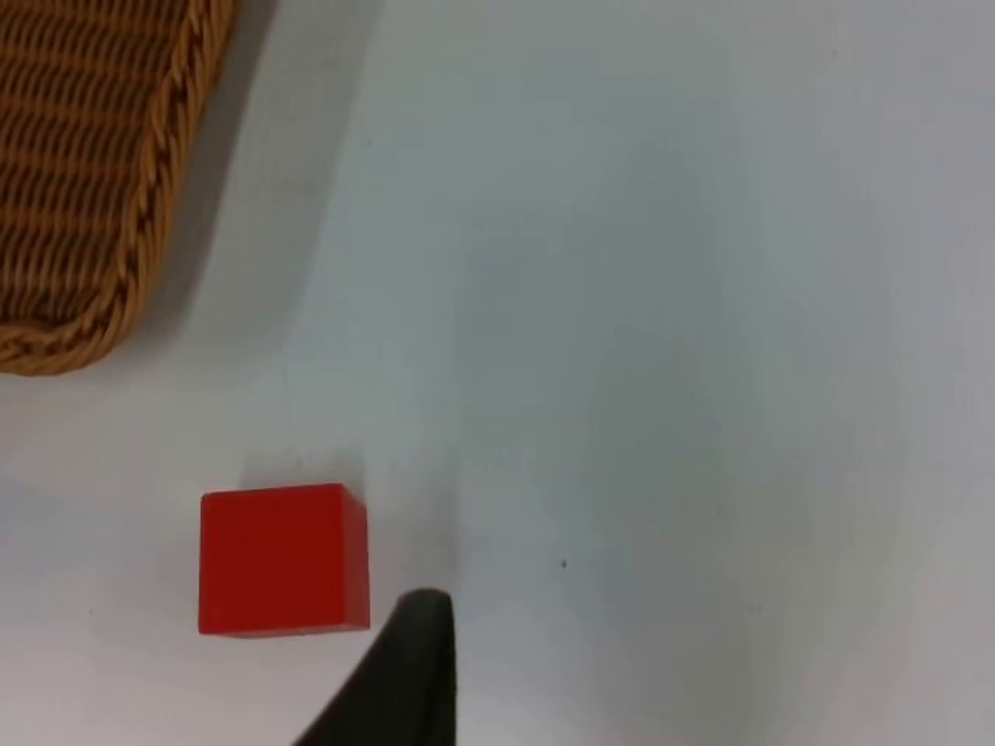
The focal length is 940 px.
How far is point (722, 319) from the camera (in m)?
0.39
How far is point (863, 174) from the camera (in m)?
0.41
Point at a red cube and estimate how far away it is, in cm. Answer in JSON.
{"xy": [285, 563], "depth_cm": 31.9}
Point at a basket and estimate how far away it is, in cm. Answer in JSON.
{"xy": [104, 78], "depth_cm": 42.3}
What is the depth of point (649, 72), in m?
0.43
